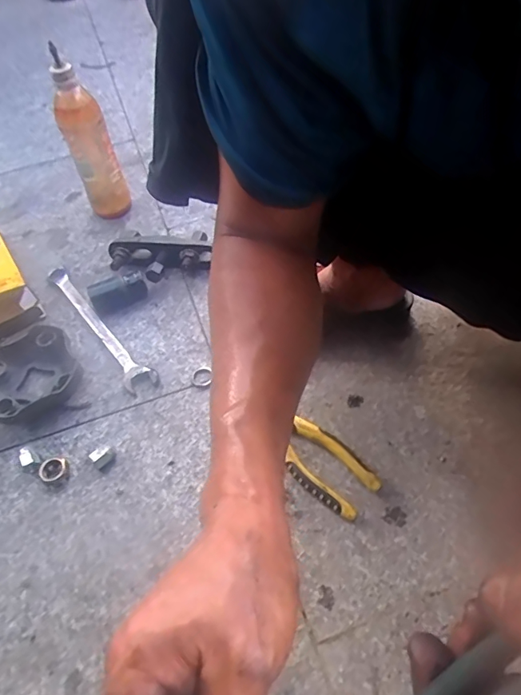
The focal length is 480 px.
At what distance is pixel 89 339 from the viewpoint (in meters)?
0.634

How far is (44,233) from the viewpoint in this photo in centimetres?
76.2

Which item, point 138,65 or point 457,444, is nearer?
point 457,444

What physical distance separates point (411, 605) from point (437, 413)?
201 mm

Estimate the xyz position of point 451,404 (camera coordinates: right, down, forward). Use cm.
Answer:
(21.5, 6.4, 53.5)

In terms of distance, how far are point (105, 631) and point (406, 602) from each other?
27.1cm

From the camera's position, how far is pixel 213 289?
1.051 ft

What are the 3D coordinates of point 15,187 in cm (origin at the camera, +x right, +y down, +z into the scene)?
(-42.1, -27.5, 82.5)

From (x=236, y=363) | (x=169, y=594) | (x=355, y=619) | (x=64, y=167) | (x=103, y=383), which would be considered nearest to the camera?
(x=169, y=594)

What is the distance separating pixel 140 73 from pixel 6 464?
0.938 metres

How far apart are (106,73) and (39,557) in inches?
39.40

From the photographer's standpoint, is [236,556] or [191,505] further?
[191,505]

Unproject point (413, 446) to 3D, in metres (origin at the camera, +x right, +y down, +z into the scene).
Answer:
(0.163, 0.107, 0.508)

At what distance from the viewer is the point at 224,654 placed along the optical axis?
0.176 meters

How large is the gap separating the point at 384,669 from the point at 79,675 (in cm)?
26.0

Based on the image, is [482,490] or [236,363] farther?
[482,490]

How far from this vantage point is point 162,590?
0.630 ft

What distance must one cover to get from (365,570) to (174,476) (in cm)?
21.4

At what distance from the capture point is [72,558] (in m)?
0.465

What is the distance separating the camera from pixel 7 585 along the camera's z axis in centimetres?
45.4

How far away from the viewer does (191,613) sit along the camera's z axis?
0.179m

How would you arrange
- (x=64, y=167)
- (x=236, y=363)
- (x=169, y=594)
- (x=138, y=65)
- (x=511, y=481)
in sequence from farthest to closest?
(x=138, y=65), (x=64, y=167), (x=511, y=481), (x=236, y=363), (x=169, y=594)

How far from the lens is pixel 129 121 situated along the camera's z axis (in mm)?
935
